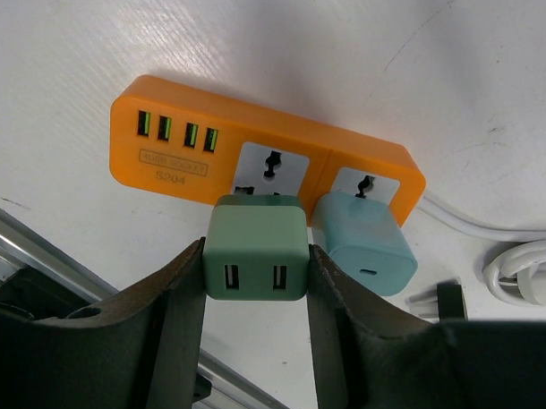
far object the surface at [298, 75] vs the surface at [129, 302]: the surface at [298, 75]
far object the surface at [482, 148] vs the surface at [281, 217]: the surface at [482, 148]
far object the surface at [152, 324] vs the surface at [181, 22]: the surface at [181, 22]
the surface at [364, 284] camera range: 16.1 cm
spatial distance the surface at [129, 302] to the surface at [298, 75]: 14.0 cm
